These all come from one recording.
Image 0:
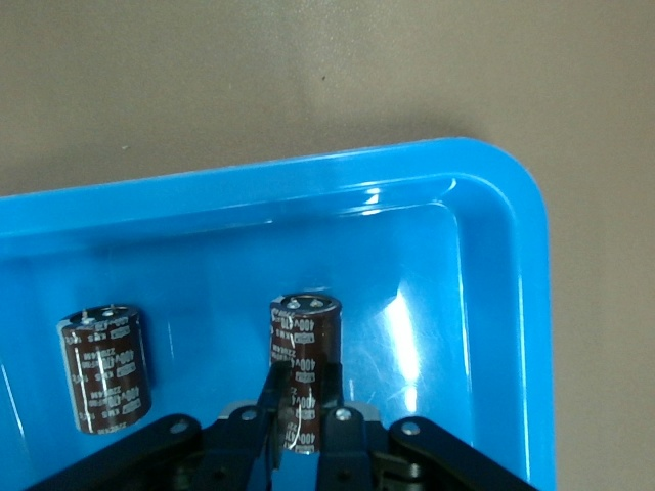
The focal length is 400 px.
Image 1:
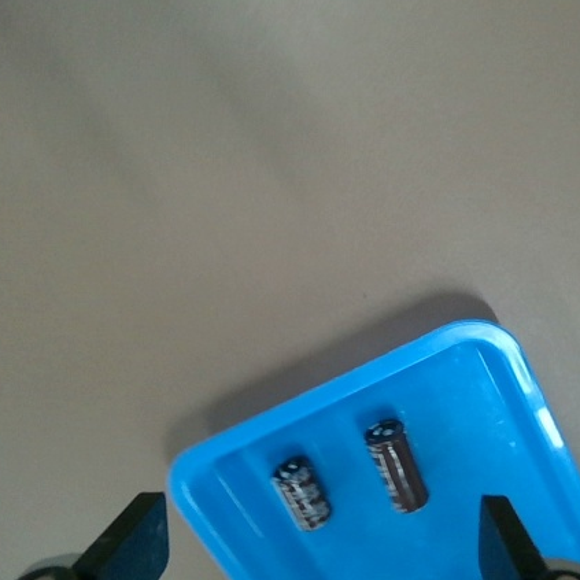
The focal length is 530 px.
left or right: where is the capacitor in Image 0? left
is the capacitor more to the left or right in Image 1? right
